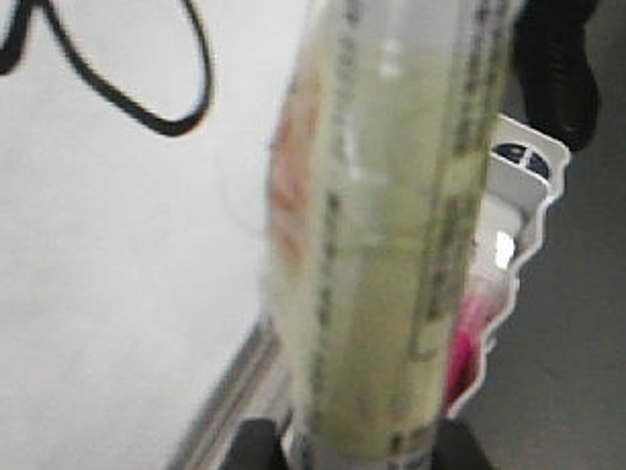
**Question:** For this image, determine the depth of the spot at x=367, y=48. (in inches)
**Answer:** 2.7 inches.

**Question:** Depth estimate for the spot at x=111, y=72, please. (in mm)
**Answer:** 216 millimeters.

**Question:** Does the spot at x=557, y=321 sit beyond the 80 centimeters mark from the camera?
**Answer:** Yes.

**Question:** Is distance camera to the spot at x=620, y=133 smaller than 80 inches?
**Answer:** Yes.

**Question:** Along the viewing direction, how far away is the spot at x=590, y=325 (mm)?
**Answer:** 1293 millimeters.

